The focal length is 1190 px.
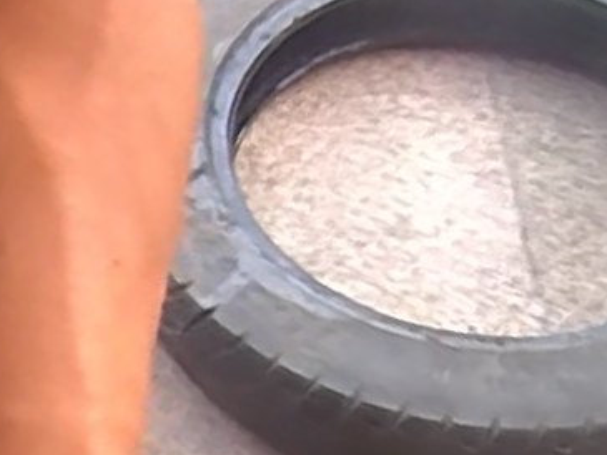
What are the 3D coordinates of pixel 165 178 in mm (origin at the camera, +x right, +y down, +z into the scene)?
(-33, -12, 290)

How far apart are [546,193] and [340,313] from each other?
0.184 meters

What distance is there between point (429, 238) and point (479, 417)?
160 mm

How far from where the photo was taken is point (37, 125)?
0.272 m

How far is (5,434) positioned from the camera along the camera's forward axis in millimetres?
268

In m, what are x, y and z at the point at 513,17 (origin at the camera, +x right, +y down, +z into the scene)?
(0.120, -0.120, 0.678)

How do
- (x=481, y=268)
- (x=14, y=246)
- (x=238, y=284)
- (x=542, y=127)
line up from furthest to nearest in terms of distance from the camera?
(x=542, y=127), (x=481, y=268), (x=238, y=284), (x=14, y=246)

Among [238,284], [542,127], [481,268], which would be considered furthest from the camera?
[542,127]

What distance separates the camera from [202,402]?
0.544m

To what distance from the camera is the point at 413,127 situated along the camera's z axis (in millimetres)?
663

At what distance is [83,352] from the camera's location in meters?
0.274

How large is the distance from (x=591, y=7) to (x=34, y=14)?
0.457 m

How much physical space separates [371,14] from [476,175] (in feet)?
0.368

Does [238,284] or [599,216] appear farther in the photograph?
[599,216]

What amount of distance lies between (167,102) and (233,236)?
9.45 inches

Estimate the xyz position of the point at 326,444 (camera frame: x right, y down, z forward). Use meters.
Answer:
(0.010, 0.090, 0.500)

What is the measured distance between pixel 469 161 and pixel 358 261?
9.3 centimetres

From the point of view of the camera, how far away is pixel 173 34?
0.288 meters

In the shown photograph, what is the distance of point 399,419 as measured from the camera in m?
0.472

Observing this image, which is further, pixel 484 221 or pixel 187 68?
pixel 484 221

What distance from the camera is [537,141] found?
657mm

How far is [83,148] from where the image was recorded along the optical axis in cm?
27.6

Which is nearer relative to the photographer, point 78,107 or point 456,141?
point 78,107
